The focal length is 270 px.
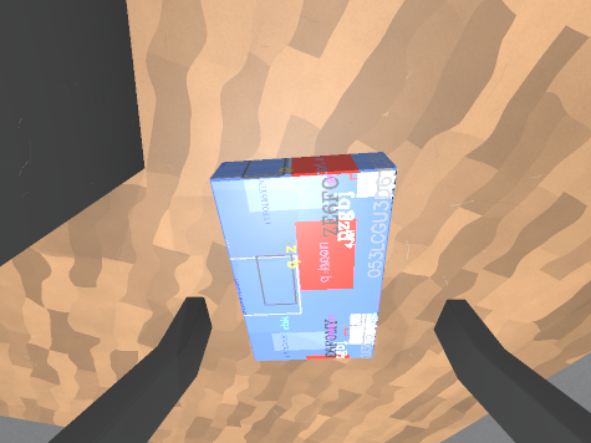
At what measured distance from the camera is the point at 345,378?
0.203 meters

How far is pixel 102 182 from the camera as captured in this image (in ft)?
0.300

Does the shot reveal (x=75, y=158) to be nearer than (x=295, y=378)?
Yes

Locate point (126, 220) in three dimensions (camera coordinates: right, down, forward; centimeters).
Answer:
(-8.4, 0.0, 13.3)

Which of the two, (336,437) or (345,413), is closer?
(345,413)

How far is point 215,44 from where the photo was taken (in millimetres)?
95

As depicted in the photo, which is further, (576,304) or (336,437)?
(336,437)

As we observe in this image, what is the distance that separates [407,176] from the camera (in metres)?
0.119

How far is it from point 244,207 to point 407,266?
0.097m

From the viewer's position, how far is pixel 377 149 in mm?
113

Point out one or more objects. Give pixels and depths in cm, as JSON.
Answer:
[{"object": "box", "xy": [307, 250], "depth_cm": 11.4}]

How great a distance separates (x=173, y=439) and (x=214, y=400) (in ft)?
0.307

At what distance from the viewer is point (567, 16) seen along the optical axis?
0.293ft

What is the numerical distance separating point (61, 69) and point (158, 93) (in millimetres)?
37

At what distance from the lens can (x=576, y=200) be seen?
124mm

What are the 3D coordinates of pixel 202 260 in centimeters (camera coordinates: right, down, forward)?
(-5.1, 2.1, 14.6)

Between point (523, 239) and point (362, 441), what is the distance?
24.3 cm

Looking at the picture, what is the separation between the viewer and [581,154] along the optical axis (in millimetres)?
113
